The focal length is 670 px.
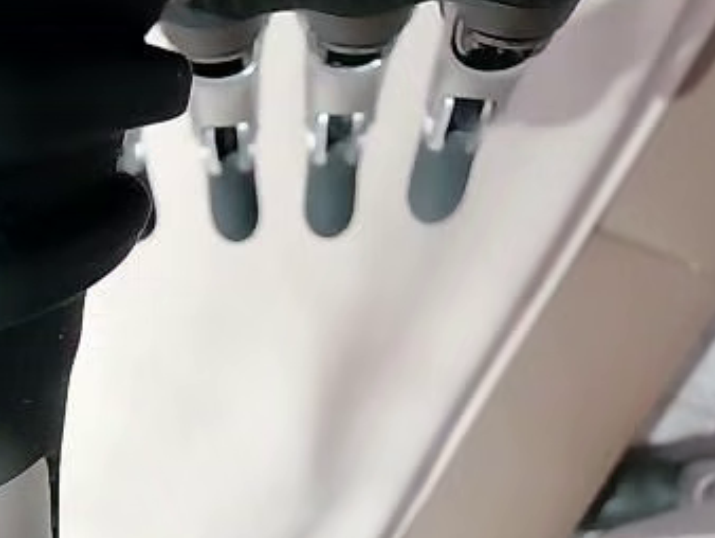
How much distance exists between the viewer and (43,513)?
0.206ft

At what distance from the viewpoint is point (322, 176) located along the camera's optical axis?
18.0 centimetres

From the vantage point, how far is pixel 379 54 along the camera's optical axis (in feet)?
0.48

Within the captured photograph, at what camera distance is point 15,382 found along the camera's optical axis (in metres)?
0.05

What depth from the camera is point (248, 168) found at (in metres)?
0.18

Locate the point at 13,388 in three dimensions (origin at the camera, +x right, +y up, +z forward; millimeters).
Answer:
(-30, -10, 54)

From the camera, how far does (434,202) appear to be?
0.631 ft

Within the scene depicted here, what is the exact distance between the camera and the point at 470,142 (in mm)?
177

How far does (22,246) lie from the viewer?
0.05 metres

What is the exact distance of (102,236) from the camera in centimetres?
5.7
